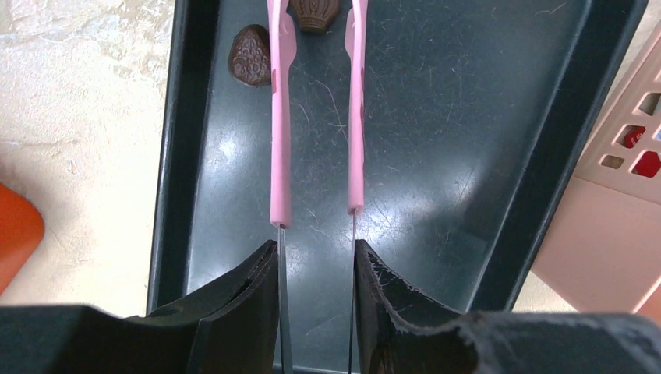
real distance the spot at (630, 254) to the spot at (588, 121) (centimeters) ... 7.8
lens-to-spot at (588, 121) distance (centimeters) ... 19.5
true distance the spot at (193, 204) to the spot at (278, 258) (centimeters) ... 11.6
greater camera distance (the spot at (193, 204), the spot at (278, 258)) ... spot at (193, 204)
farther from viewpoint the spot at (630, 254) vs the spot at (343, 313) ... spot at (343, 313)
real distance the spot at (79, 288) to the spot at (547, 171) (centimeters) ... 32.5
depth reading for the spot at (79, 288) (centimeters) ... 23.0
